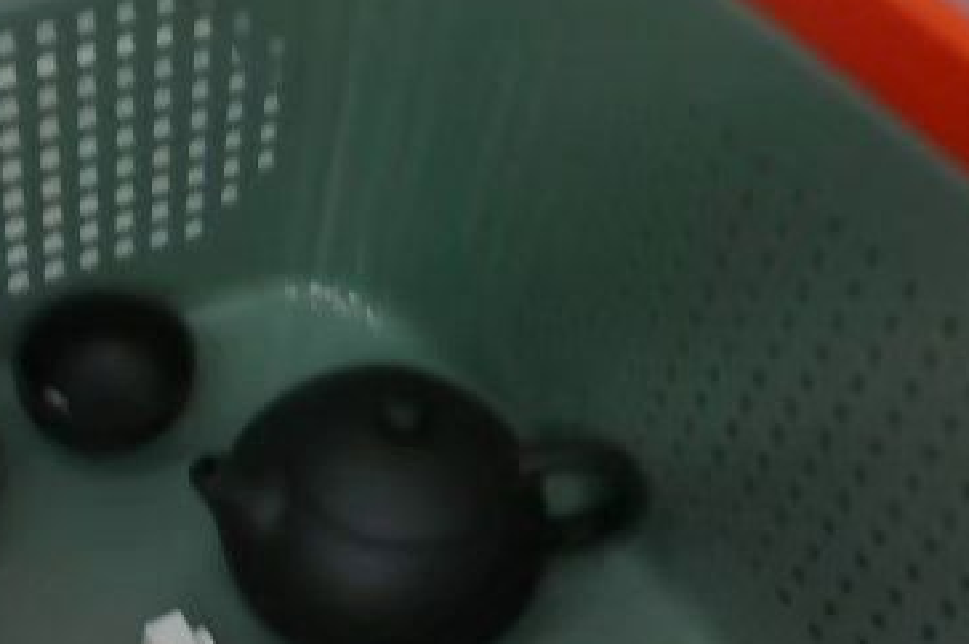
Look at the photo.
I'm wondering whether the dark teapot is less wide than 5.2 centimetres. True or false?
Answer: False
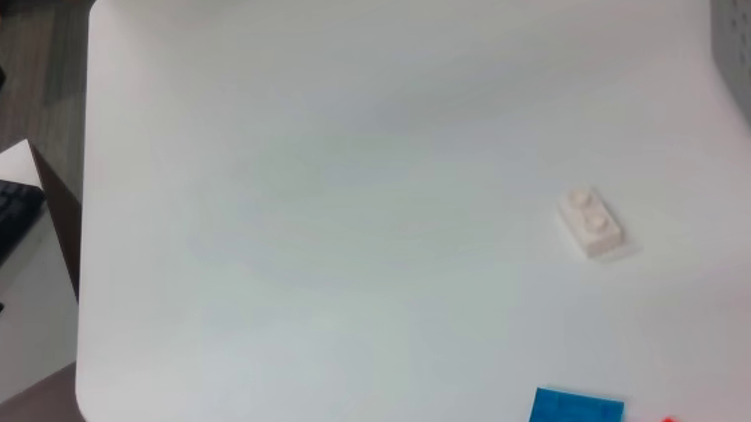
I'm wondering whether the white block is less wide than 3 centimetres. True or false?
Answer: True
